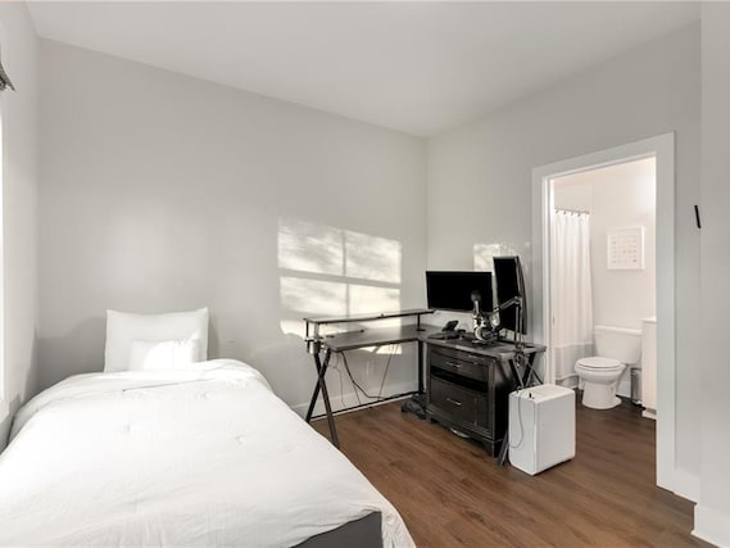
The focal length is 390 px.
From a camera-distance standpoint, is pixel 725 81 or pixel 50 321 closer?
pixel 725 81

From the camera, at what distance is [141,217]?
2.76 m

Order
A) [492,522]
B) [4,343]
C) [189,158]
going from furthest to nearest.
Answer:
[189,158] → [492,522] → [4,343]

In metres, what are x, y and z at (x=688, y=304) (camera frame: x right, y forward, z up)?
(1.89, 2.32, -0.18)

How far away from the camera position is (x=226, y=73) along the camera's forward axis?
292 centimetres

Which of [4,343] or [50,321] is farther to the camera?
[50,321]

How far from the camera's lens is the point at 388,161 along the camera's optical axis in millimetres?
4031

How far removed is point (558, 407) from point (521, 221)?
1.48 metres

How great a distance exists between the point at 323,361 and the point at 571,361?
2.80 m

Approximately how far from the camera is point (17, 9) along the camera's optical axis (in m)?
1.99

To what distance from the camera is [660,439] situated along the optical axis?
2.43 meters

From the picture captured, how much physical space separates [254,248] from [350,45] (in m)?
1.66

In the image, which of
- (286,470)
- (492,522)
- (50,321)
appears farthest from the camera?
(50,321)

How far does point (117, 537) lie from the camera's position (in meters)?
1.01

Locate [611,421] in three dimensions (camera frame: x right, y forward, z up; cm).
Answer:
(213, 344, -128)

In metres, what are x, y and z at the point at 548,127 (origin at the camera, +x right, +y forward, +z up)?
(1.43, 3.10, 1.14)

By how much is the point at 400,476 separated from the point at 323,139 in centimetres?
282

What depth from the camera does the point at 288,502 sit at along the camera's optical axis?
3.86 ft

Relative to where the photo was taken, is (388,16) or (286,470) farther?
(388,16)

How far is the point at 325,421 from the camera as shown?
11.2ft

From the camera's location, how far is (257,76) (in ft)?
9.67

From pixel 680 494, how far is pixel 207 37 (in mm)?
3958

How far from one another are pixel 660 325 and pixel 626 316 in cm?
202
